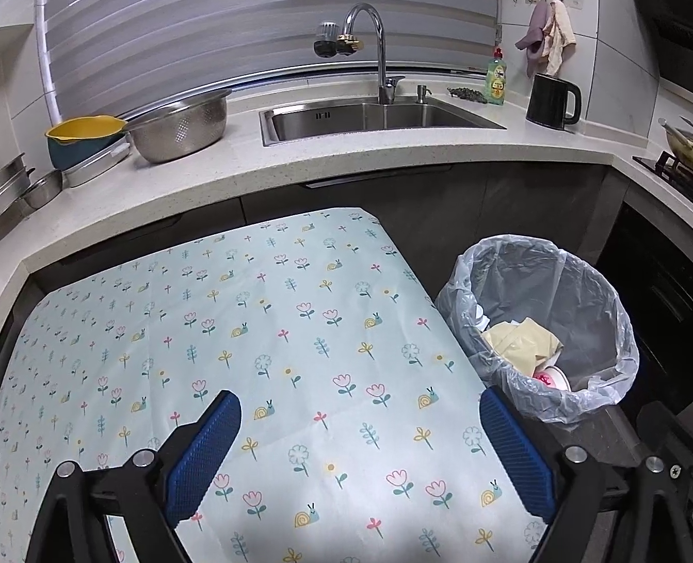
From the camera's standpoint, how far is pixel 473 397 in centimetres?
24.0

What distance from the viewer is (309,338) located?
302 millimetres

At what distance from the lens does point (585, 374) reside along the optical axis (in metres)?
0.35

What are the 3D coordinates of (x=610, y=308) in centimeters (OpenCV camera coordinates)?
(35.0, 3.0, 31.4)

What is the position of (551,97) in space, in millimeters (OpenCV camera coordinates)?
(592, -553, 673)

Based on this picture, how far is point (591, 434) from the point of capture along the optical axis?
78.5 centimetres

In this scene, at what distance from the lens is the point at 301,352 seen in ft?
0.95

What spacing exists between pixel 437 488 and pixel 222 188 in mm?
493

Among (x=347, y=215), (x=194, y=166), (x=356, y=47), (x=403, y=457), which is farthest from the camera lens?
(x=356, y=47)

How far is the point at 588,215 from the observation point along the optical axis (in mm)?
800

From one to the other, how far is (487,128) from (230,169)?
627 millimetres

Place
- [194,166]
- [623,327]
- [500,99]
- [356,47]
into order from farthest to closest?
[500,99] > [356,47] > [194,166] > [623,327]

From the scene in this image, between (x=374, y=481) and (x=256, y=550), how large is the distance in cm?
10.4

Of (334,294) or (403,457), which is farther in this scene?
(334,294)

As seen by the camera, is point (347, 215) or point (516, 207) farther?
point (516, 207)

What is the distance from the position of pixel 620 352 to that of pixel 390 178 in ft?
1.54

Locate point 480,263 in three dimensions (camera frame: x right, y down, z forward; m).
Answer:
(0.173, -0.024, 0.385)

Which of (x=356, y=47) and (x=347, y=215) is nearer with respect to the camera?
(x=347, y=215)

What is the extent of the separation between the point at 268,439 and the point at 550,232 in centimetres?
91.8

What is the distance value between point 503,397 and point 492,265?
0.34 meters

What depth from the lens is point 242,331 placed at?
313mm

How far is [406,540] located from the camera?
16.1 centimetres

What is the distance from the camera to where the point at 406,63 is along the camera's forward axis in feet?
3.07
